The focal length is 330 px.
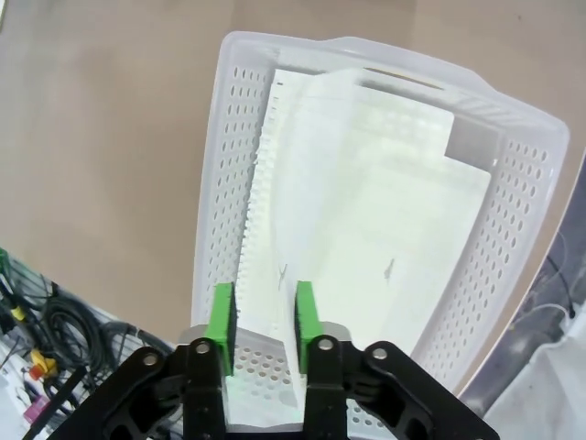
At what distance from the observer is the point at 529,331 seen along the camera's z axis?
3.647ft

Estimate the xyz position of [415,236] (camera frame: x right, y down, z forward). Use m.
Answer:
(0.098, 0.007, 0.256)

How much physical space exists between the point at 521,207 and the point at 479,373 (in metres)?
1.414

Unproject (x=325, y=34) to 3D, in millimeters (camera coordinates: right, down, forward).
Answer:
(24, -146, 221)

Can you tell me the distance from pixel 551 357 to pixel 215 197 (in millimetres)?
1491

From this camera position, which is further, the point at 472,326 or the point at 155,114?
the point at 155,114

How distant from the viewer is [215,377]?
8.7 cm

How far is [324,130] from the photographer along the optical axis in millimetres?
244

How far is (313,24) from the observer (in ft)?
0.720

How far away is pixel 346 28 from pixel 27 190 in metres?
0.423

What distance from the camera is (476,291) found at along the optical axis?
0.217m

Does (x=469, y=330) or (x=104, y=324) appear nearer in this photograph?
(x=469, y=330)

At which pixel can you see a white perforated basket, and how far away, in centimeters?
(234, 137), 21.2 centimeters

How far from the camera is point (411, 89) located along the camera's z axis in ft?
0.715

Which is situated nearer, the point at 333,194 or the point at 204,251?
the point at 204,251

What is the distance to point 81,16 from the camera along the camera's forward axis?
0.813ft

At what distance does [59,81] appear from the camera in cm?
27.7

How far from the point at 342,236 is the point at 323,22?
17.1 centimetres
